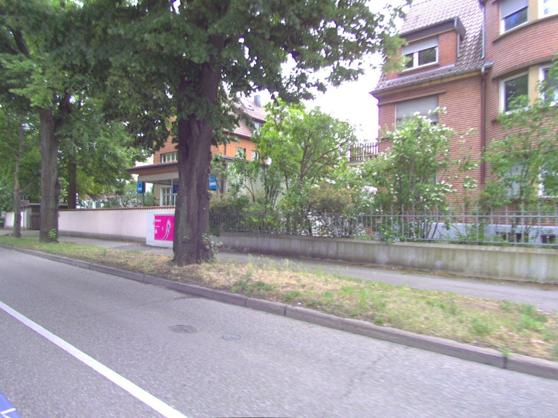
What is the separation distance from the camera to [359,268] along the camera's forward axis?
967 cm

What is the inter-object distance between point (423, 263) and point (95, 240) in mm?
17255

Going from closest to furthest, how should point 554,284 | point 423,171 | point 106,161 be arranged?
1. point 554,284
2. point 423,171
3. point 106,161

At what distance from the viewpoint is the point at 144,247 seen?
1559cm

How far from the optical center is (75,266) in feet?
34.4

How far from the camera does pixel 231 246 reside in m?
13.4

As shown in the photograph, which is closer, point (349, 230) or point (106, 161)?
point (349, 230)

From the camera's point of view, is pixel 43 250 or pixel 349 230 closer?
pixel 349 230

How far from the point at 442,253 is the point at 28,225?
32894 millimetres

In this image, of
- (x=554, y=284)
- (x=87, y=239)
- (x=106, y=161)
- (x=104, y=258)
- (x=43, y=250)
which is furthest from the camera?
(x=106, y=161)

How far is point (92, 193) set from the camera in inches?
1265

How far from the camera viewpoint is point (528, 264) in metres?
7.92

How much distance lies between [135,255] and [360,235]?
24.8 ft

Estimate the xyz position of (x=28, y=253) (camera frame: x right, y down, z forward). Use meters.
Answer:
(-10.27, 1.78, 13.61)

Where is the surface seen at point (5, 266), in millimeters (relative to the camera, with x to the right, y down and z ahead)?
(-8225, 1700, 9949)

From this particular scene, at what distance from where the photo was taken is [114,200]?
3892 cm

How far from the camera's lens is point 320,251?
11118mm

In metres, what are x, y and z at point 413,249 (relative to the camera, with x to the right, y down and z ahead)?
(3.51, 1.05, 9.40)

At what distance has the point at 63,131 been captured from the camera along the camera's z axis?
49.4 feet

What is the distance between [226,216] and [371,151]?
7.69m

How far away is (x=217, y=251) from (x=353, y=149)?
301 inches

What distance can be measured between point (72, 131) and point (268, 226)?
34.9ft
